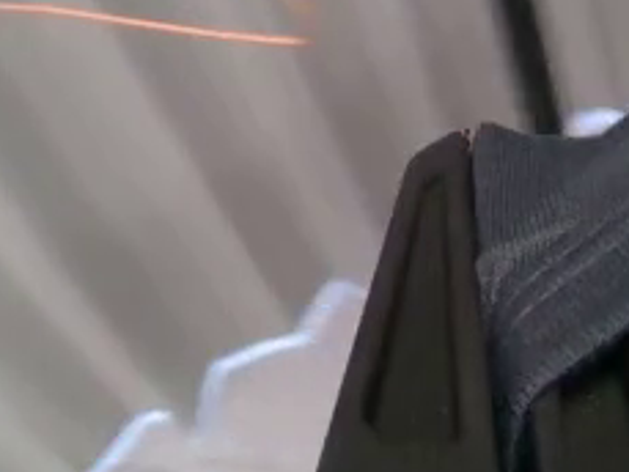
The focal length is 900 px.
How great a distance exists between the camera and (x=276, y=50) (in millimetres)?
1284

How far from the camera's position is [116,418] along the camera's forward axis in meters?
1.495

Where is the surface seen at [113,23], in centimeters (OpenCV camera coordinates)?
(-25.5, -27.6, 116.7)

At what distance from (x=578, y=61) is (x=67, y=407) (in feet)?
3.399

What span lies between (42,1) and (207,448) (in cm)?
72.9

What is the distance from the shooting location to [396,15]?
4.369 feet

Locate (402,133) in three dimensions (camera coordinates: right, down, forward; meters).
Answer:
(0.147, -0.169, 1.448)

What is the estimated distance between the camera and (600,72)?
159.1 cm

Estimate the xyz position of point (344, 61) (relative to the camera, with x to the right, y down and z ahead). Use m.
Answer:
(0.049, -0.264, 1.341)

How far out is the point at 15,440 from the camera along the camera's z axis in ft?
4.664

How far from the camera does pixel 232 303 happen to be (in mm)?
1482

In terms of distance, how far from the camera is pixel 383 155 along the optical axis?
1.448 metres

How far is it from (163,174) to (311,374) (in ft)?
1.392

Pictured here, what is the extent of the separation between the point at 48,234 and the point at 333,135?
0.435 metres

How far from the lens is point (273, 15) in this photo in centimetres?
125.1

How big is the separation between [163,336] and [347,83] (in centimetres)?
49.0

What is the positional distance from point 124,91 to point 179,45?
98 millimetres

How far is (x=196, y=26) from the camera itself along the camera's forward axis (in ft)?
4.036
